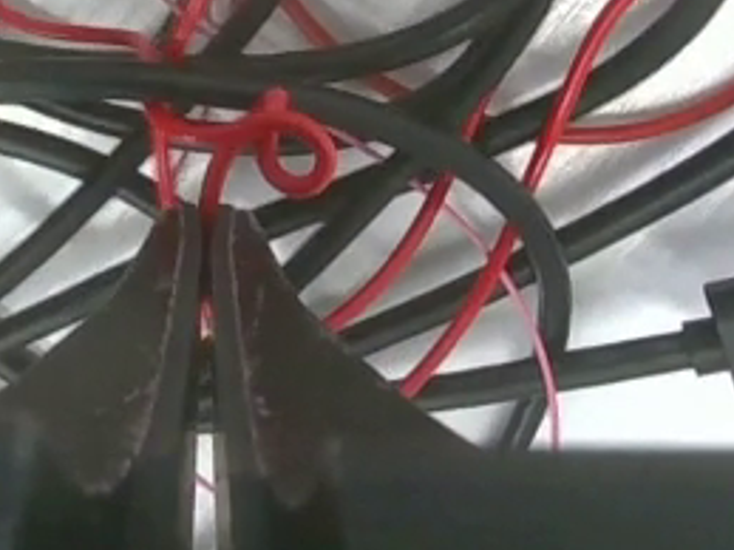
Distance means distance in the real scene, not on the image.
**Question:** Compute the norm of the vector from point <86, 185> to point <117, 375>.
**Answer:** Roughly 0.092 m

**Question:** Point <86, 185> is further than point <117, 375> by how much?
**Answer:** Roughly 0.085 m

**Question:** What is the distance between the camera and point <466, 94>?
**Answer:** Roughly 0.182 m

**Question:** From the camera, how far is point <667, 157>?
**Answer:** Roughly 0.202 m

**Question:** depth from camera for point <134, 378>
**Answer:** Roughly 0.091 m

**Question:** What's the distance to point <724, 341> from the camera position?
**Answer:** Roughly 0.190 m

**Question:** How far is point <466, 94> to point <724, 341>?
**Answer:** Roughly 0.057 m

